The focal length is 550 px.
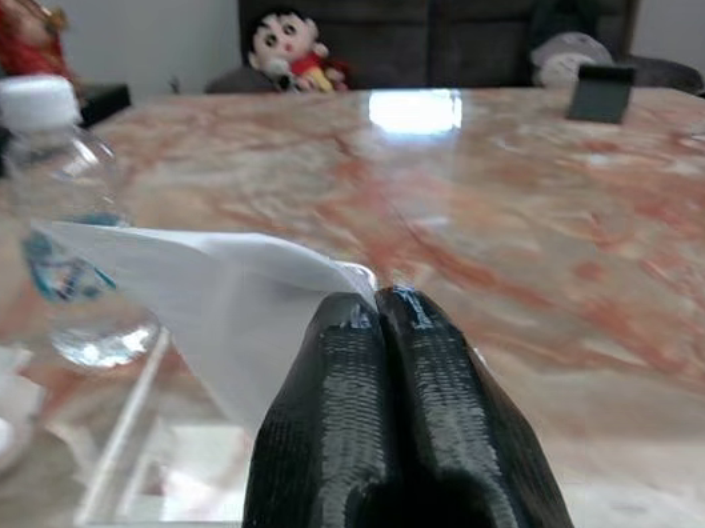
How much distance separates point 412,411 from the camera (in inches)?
2.49

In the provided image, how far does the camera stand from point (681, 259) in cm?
35.7

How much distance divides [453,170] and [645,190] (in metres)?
0.164

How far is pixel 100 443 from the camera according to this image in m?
0.221

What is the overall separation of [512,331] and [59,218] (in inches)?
8.89

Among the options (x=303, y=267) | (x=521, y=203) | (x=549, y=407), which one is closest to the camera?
(x=303, y=267)

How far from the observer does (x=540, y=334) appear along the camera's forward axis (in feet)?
0.937

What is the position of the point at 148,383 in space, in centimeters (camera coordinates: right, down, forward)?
(-9.6, 5.6, 24.9)

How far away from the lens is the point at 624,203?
43.8 centimetres

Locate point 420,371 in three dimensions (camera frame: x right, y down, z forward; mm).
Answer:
(9, 14, 68)

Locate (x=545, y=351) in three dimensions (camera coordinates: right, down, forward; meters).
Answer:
(0.097, 0.044, 0.272)

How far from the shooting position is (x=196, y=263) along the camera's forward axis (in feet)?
0.357

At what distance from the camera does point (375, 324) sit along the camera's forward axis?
0.266 ft

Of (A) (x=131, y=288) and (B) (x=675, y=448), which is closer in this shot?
(A) (x=131, y=288)

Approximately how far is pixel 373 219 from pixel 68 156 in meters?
0.235

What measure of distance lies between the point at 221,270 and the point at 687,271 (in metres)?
0.332

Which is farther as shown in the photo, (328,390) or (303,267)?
(303,267)

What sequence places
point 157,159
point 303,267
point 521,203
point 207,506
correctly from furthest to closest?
1. point 157,159
2. point 521,203
3. point 207,506
4. point 303,267

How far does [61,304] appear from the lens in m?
0.240

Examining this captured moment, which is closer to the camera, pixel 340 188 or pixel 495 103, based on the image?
pixel 340 188

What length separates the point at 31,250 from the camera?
23.0 centimetres

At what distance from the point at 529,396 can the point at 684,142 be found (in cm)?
48.4

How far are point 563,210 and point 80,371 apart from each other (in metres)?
0.356
